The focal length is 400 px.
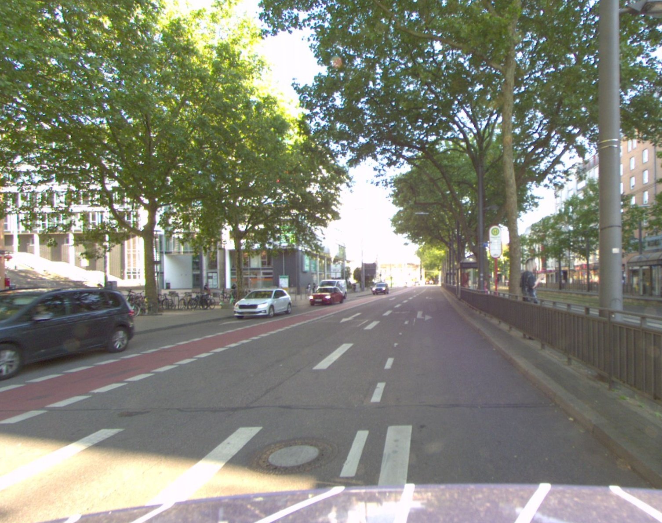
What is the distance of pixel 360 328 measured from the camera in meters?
14.6

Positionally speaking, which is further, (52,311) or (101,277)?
(101,277)

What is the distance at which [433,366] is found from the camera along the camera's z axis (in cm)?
751

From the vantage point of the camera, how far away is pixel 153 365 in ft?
32.0

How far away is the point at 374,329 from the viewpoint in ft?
45.7

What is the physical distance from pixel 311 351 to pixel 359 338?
91.3 inches

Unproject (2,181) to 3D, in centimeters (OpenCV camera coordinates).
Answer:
(-1530, -370, 2313)

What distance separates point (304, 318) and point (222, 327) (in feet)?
12.9

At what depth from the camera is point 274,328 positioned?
52.6ft

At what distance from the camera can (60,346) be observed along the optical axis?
932 cm

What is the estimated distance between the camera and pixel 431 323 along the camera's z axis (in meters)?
15.2

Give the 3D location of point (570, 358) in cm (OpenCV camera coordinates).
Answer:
(371, 150, 553)

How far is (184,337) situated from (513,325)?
10.8 m

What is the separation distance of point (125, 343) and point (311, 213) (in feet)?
76.0

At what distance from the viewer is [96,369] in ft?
31.5

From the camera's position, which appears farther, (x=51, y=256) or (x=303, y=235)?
(x=51, y=256)

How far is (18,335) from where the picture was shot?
28.3 feet

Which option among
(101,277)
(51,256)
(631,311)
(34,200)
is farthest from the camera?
(51,256)

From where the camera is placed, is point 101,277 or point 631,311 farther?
point 101,277

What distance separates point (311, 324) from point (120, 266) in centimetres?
6053

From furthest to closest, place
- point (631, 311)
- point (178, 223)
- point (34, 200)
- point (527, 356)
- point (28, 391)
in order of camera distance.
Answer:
1. point (178, 223)
2. point (34, 200)
3. point (631, 311)
4. point (28, 391)
5. point (527, 356)

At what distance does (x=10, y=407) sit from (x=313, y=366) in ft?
14.8

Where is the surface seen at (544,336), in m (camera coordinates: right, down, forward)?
(3.97, 1.39, 6.75)
